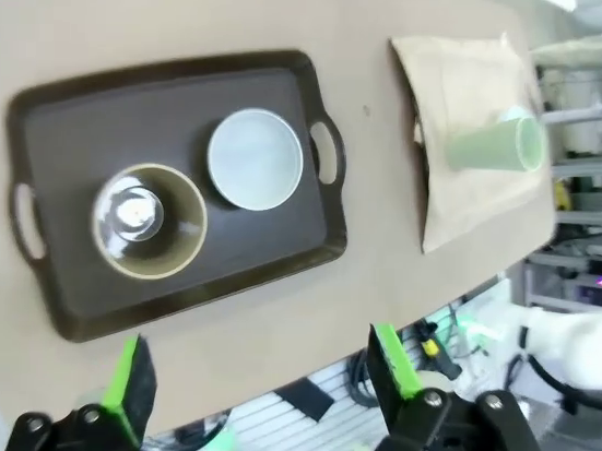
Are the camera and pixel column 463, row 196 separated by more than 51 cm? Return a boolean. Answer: true
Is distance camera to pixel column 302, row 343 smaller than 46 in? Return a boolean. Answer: true
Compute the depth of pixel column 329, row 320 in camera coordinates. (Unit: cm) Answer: approximately 56.3 cm
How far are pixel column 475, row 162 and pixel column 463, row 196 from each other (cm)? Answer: approximately 8.1 cm
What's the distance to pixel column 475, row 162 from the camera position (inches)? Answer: approximately 23.8 in
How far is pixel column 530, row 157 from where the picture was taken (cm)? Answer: approximately 55.6 cm
